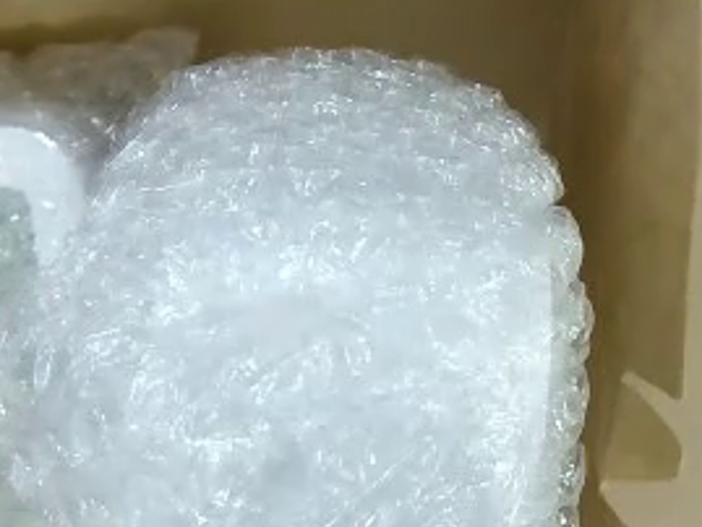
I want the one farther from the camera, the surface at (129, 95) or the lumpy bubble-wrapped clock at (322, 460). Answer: The surface at (129, 95).
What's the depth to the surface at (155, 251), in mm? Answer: ~116 millimeters.
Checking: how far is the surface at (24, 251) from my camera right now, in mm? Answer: ~185 millimeters.
